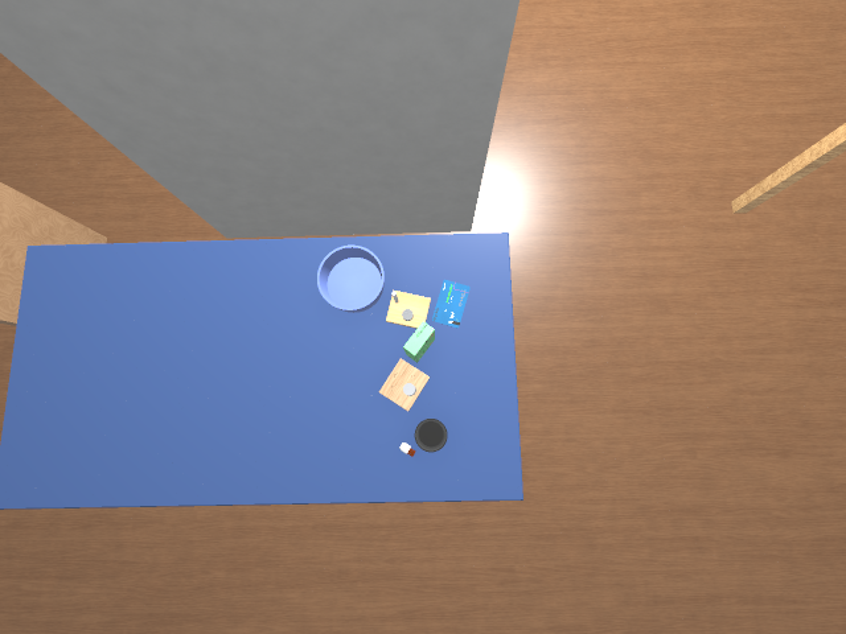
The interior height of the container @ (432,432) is 4.0cm.
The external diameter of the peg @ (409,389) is 2.2cm.
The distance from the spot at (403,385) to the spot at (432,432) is 10.2cm.
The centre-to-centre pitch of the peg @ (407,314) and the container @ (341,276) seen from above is 12.3cm.
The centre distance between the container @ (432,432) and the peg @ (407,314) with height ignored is 22.5cm.
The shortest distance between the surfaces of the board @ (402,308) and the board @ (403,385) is 6.3cm.
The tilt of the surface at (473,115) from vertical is 0 deg.
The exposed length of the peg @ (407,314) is 1.2cm.
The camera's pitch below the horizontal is 79 deg.
